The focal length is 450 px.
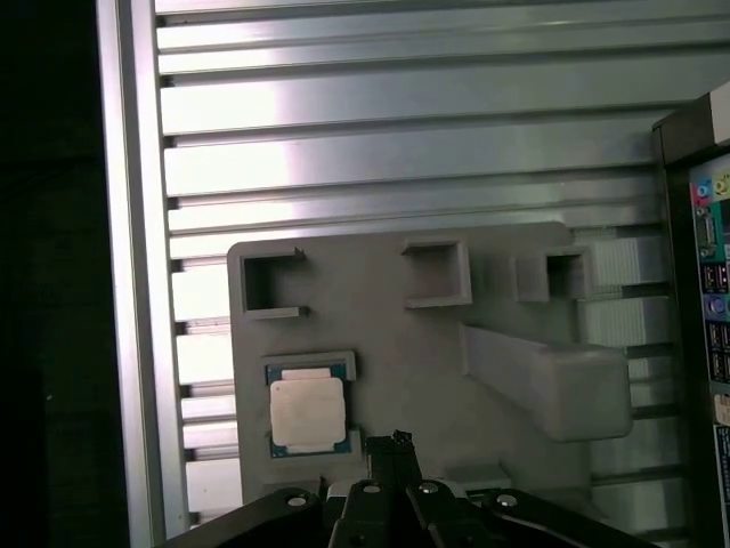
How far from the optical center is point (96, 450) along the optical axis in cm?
109.0

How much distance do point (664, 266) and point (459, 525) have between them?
275 millimetres

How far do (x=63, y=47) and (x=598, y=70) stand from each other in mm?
1291

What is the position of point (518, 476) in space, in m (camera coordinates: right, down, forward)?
(0.098, 0.124, 0.282)

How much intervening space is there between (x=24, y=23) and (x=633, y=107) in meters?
1.41

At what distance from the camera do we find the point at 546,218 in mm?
294

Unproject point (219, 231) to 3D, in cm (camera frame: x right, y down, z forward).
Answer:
(-9.2, -3.0, 29.0)

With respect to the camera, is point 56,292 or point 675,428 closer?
point 675,428

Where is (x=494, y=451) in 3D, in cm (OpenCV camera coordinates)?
(8.3, 10.8, 28.2)

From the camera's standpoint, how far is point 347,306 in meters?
0.28

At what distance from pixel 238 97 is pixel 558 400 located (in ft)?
0.84

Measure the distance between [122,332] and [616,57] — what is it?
36.9 cm

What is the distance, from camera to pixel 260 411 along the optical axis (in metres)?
0.28

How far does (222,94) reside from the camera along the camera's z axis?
0.956ft

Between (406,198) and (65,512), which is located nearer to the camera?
(406,198)

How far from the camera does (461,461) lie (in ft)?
0.92

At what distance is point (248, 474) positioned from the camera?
0.909 feet

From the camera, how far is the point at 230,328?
0.28 meters

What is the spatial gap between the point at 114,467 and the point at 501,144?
3.895 ft

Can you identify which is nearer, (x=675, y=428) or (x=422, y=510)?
(x=422, y=510)

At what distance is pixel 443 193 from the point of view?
294 mm

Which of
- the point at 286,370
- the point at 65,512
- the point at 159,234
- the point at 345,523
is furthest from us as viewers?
the point at 65,512

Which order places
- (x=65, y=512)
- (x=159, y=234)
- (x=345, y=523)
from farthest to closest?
(x=65, y=512) → (x=159, y=234) → (x=345, y=523)
